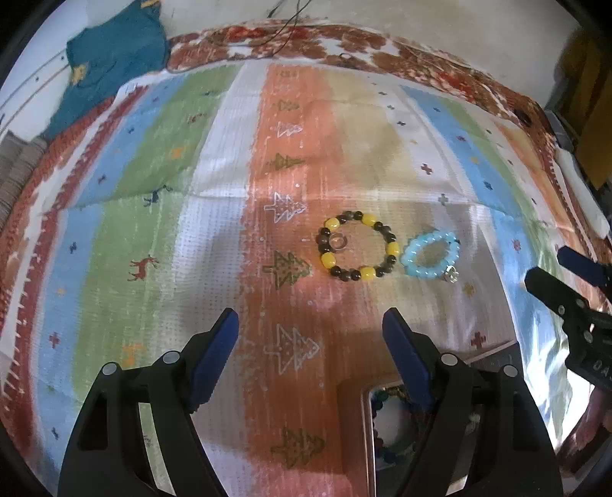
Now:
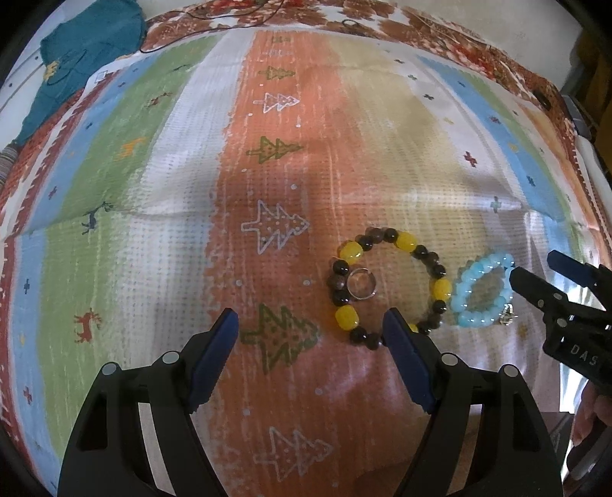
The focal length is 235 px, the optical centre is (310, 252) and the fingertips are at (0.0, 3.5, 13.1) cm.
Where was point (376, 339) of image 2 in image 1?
[347, 274]
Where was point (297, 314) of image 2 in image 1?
[297, 256]
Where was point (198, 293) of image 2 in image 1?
[235, 243]
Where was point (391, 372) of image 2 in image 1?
[358, 298]
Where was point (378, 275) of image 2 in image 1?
[349, 238]
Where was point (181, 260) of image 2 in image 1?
[224, 225]
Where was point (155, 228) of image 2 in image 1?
[207, 204]
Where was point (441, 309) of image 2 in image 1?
[392, 260]
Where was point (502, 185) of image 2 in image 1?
[453, 187]
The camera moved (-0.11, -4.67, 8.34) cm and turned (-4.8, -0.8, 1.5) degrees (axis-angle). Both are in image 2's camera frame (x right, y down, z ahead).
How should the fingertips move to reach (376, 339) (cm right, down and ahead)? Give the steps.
In image 1: (347, 274)
Lens distortion: small
Corrected for the turn = (347, 274) rotated by (4.8, 0.8, -1.5) degrees = (351, 253)
Disparity in y = 253 - 339 = -86 px
Pixels from centre = 253 - 252 = 1 px
Depth = (focal length * move down - pixels from centre * move ahead) / disparity = (235 * (-4.67) - 1 * 8.34) / (-86) = (-1097.45 - 8.34) / (-86) = -1105.79 / (-86) = 12.9 cm
Right of the camera ~ 4.0 cm
Down from the camera ~ 5.2 cm
Offset = (right, down, depth) - fingertips = (4.0, 5.2, 12.9) - (0.0, 3.5, 13.1) = (4.0, 1.7, -0.2) cm
Between the fingers? maybe
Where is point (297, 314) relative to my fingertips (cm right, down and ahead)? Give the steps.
In image 1: (297, 256)
Lens distortion: small
Corrected for the turn = (297, 256) rotated by (4.8, 0.8, -1.5) degrees = (300, 237)
Disparity in y = 237 - 314 = -77 px
Pixels from centre = 237 - 252 = -15 px
Depth = (focal length * move down - pixels from centre * move ahead) / disparity = (235 * (-4.67) - (-15) * 8.34) / (-77) = (-1097.45 - (-125.1)) / (-77) = -972.35 / (-77) = 12.6 cm
Right of the camera = (x - centre x) * depth / focal length = (297 - 310) * 12.6 / 235 = -0.7 cm
Down from the camera = (y - centre y) * depth / focal length = (314 - 252) * 12.6 / 235 = 3.3 cm
Offset = (right, down, depth) - fingertips = (-0.7, 3.3, 12.6) - (0.0, 3.5, 13.1) = (-0.7, -0.2, -0.5) cm
Between the fingers? yes
